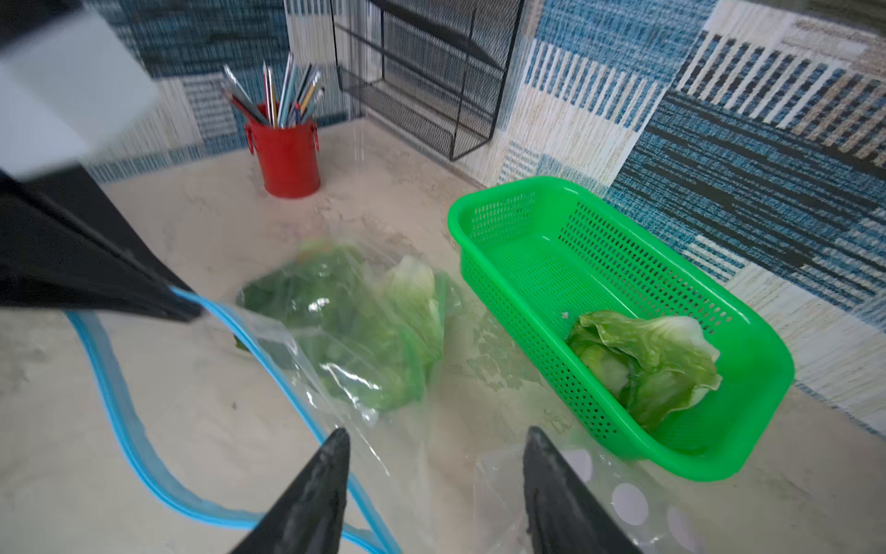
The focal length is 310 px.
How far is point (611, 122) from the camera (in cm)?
48.2
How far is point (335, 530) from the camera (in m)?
0.083
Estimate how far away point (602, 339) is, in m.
0.329
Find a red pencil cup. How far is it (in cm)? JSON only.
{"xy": [284, 147], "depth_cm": 47.5}
